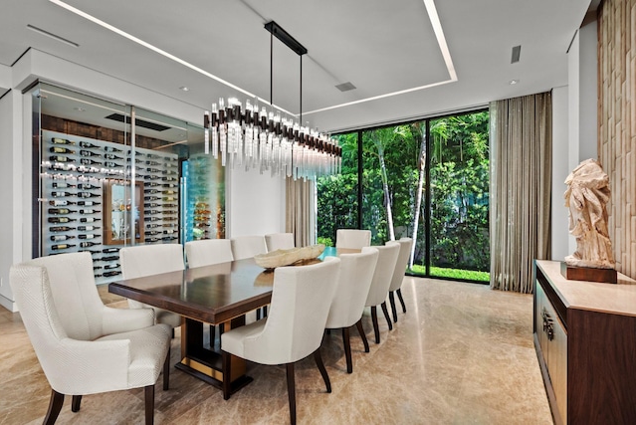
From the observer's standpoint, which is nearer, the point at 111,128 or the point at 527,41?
the point at 527,41

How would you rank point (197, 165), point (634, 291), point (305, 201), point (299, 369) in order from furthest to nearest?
point (305, 201) → point (197, 165) → point (299, 369) → point (634, 291)

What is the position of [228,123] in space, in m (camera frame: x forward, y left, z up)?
(2.70, 0.77, 0.76)

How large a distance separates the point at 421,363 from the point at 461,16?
2.91 metres

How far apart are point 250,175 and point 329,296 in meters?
4.64

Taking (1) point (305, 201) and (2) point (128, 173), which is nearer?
(2) point (128, 173)

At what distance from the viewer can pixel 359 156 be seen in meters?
6.24

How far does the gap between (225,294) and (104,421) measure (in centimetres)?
95

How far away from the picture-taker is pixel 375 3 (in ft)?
8.29

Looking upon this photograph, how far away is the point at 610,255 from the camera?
1.92m

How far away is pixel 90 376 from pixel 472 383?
2.33 meters

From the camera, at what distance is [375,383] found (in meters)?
2.21

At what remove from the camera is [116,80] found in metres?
4.02

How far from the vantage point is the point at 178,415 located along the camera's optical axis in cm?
183

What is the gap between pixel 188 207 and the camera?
5149mm

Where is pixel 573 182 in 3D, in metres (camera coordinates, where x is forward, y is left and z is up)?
(2.00, -1.63, 0.19)

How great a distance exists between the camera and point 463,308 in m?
3.93

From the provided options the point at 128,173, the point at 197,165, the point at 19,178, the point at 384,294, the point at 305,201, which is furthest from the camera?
the point at 305,201

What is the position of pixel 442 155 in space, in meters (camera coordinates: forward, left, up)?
(5.47, -2.16, 0.98)

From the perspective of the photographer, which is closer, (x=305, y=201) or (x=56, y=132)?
(x=56, y=132)

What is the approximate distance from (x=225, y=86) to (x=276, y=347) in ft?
11.8

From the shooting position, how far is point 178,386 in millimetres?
2145

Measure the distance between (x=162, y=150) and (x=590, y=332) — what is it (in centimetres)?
518
